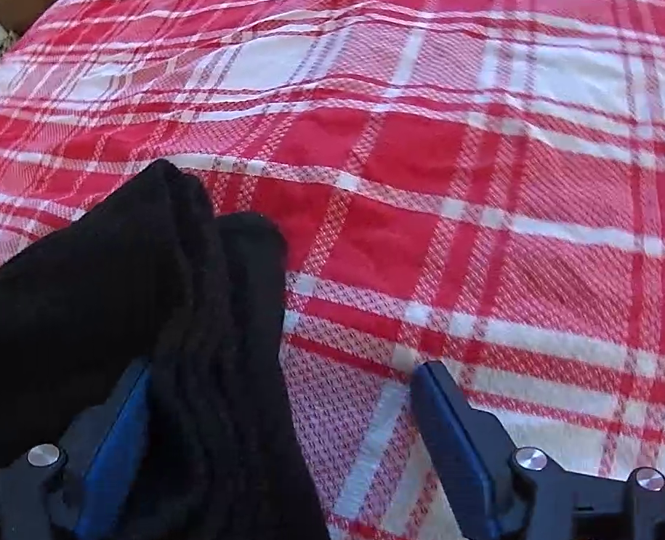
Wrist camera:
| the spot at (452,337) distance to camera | 120 millimeters |
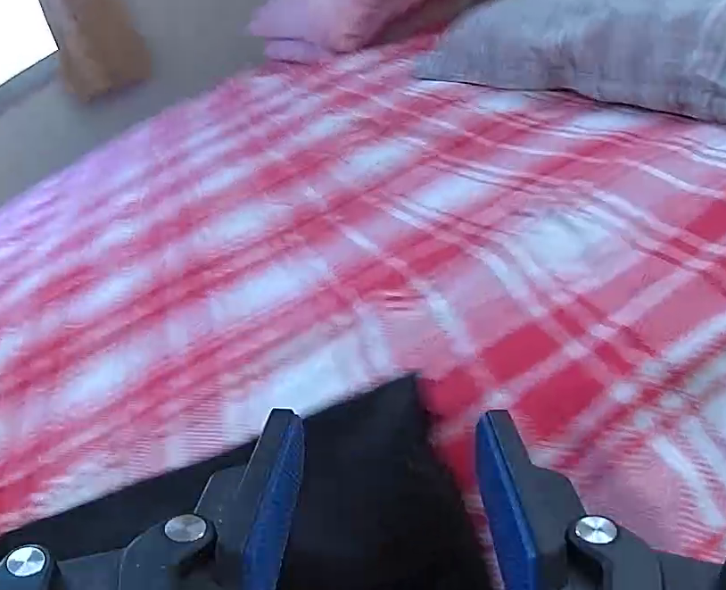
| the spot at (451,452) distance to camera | 206 millimeters |
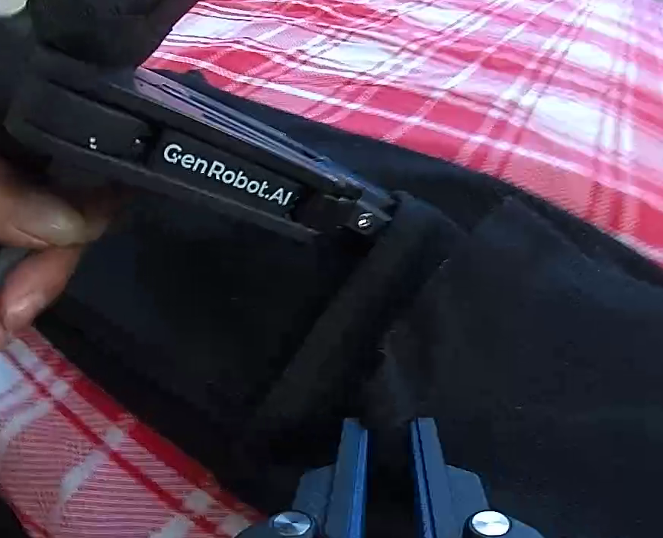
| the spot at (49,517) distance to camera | 117 millimeters |
